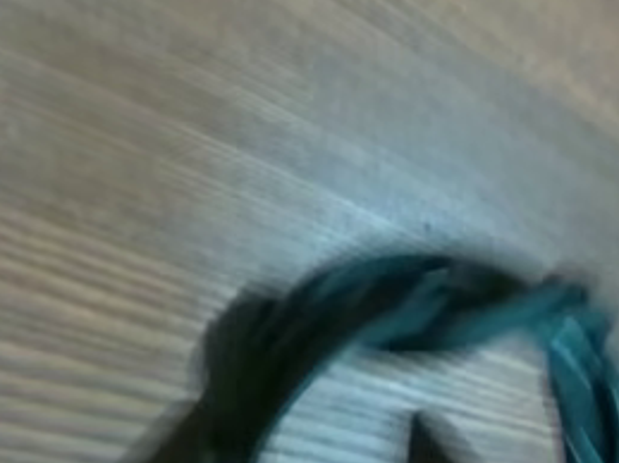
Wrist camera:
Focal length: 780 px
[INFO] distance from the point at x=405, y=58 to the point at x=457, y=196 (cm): 7
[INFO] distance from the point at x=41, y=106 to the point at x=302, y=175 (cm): 10
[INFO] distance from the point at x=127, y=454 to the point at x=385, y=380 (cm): 11
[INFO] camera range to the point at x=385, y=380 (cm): 33
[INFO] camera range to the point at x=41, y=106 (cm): 24
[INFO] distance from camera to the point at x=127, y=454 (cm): 28
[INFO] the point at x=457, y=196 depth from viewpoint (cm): 33
